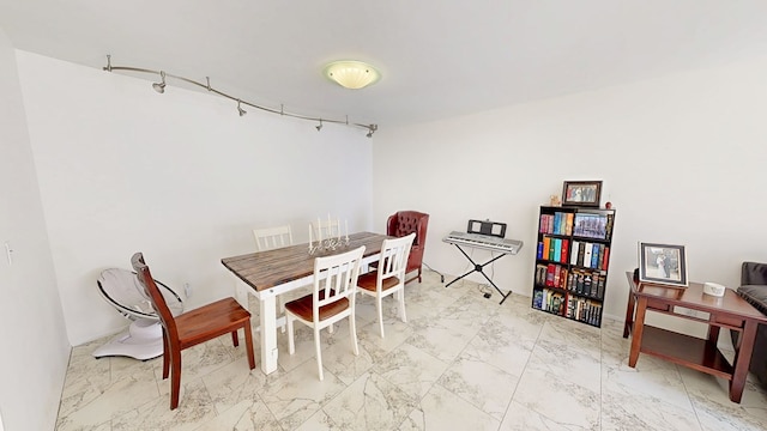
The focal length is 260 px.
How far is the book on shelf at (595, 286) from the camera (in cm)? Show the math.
Edges: (598, 273), (595, 298)
Actual size ≈ 24.9 cm
Apparent size = sqrt((598 - 595)^2 + (298 - 273)^2) = 25 px
Depth = focal length * actual size / apparent size = 260 * 24.9 / 25 = 259.0 cm
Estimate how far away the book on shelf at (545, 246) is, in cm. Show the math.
Edges: (549, 236), (541, 259)
Actual size ≈ 25.8 cm
Apparent size = sqrt((549 - 541)^2 + (259 - 236)^2) = 24 px
Depth = focal length * actual size / apparent size = 260 * 25.8 / 24 = 279.5 cm
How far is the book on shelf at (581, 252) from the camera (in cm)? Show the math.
Edges: (582, 242), (579, 265)
Actual size ≈ 23.7 cm
Apparent size = sqrt((582 - 579)^2 + (265 - 242)^2) = 23 px
Depth = focal length * actual size / apparent size = 260 * 23.7 / 23 = 267.9 cm
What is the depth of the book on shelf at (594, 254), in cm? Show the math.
Edges: (594, 243), (594, 268)
Actual size ≈ 23.7 cm
Apparent size = 268 - 243 = 25 px
Depth = focal length * actual size / apparent size = 260 * 23.7 / 25 = 246.5 cm
